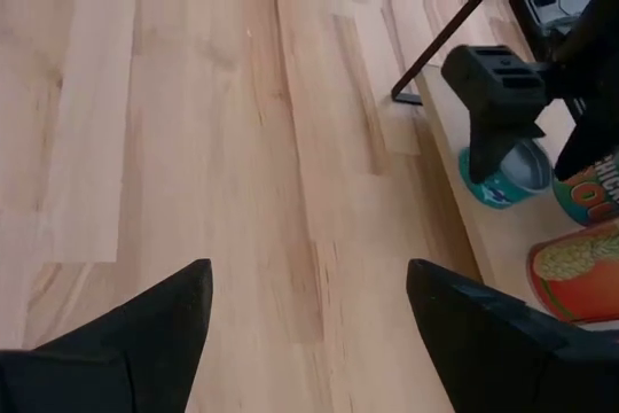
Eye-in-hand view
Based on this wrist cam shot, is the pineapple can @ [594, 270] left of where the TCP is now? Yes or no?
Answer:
No.
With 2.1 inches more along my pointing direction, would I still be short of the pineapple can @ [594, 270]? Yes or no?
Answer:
Yes.
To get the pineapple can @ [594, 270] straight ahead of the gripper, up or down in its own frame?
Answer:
Down.
